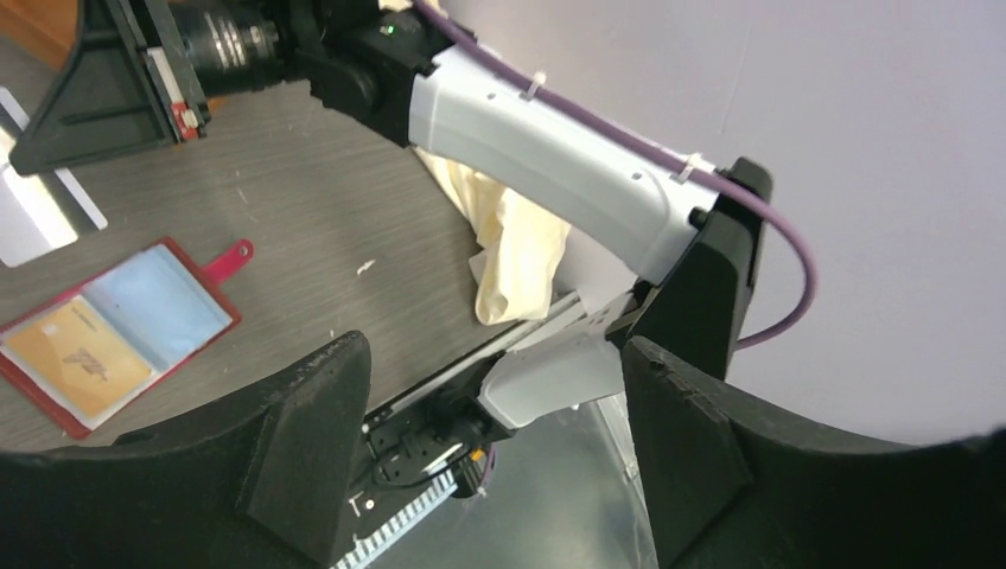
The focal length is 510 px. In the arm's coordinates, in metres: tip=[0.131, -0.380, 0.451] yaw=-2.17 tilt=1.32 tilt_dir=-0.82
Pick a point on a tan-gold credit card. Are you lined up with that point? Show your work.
Tan-gold credit card: pixel (78, 356)
Spot straight below the gripper: (183, 436)
Error right in the image: about -0.088 m
Error up in the image: about 0.058 m
Image right, in the arm's axes = (cos(yaw), sin(yaw)) = (cos(-2.17), sin(-2.17)) = (-0.564, -0.826)
Image up, in the arm's axes = (-sin(yaw), cos(yaw)) = (0.826, -0.564)
Move = error right * image right + error up * image up = -0.088 * (-0.564, -0.826) + 0.058 * (0.826, -0.564) = (0.098, 0.040) m
Goal = tip + move = (0.131, -0.380) + (0.098, 0.040) = (0.229, -0.340) m
Length of the move = sqrt(0.098^2 + 0.040^2) = 0.106 m
Lined up (within 0.02 m)? 0.106 >= 0.02, so no
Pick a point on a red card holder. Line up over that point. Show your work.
Red card holder: pixel (211, 275)
Spot straight below the gripper: (183, 436)
Error right in the image: about -0.006 m (measured in the arm's xy plane; from this camera angle, the point appears right of the landing spot)
Error up in the image: about 0.149 m
Image right, in the arm's axes = (cos(yaw), sin(yaw)) = (cos(-2.17), sin(-2.17)) = (-0.564, -0.826)
Image up, in the arm's axes = (-sin(yaw), cos(yaw)) = (0.826, -0.564)
Move = error right * image right + error up * image up = -0.006 * (-0.564, -0.826) + 0.149 * (0.826, -0.564) = (0.126, -0.079) m
Goal = tip + move = (0.131, -0.380) + (0.126, -0.079) = (0.257, -0.459) m
Length of the move = sqrt(0.126^2 + (-0.079)^2) = 0.149 m
Lined up to begin with (within 0.02 m)? 0.149 >= 0.02, so no
